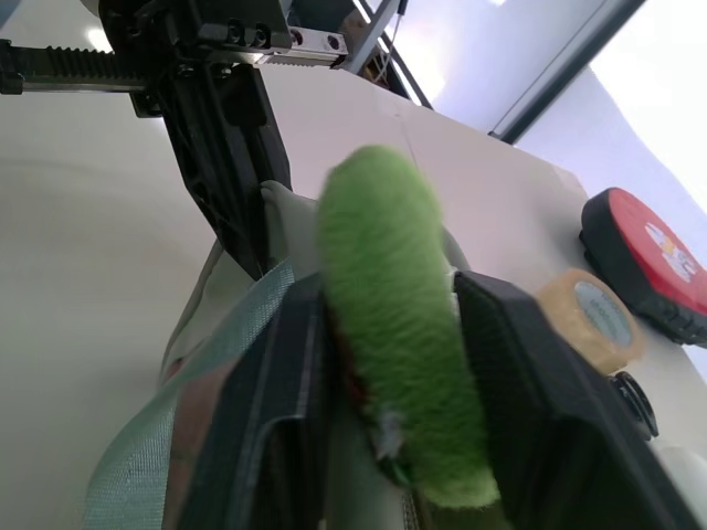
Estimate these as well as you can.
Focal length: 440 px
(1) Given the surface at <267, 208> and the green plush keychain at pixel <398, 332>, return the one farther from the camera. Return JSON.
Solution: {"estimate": "surface at <267, 208>"}
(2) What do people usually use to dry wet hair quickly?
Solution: A hair dryer
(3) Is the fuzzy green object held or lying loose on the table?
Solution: Held in the gripper
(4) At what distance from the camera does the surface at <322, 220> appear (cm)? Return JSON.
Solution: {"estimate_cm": 8.4}
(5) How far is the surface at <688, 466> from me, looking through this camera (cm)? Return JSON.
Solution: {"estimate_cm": 33.2}
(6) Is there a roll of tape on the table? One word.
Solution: Yes
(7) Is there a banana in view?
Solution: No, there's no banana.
